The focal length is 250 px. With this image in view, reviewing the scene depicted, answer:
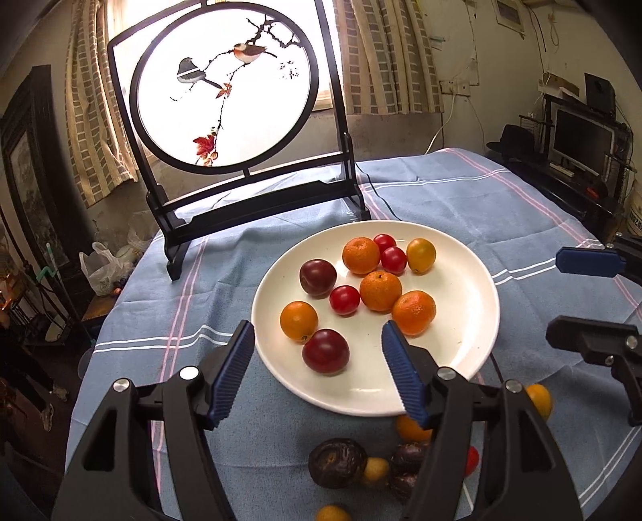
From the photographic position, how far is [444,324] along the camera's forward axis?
218mm

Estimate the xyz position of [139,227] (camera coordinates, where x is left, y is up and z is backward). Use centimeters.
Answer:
(91.2, 18.7, -102.0)

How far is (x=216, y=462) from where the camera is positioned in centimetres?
14.6

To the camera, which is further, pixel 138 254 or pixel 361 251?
pixel 138 254

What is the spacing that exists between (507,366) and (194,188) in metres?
1.24

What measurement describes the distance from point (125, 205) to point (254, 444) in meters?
1.32

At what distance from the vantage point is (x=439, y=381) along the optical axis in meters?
0.07

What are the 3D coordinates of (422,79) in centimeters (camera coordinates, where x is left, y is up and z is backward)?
(-41.8, 73.6, -71.2)

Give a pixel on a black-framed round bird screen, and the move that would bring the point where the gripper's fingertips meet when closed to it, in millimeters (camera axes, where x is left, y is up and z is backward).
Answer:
(225, 84), offset (138, 303, -148)

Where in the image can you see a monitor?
[582, 140]

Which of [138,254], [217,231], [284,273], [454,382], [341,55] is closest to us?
[454,382]

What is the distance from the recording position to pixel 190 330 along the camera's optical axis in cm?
27.3

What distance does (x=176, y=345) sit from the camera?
0.845 ft

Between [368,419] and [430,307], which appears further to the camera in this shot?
[430,307]

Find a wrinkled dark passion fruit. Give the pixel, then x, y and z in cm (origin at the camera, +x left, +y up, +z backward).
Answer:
(337,461), at (-1.4, -13.3, -12.7)

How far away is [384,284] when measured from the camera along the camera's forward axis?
0.765 feet

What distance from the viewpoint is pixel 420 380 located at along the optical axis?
71mm

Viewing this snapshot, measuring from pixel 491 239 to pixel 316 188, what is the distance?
0.996 feet

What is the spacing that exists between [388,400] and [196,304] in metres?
0.27

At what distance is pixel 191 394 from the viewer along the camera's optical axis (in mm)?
65

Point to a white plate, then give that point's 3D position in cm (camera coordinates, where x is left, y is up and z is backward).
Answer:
[454,349], at (-12.6, -7.9, -19.3)
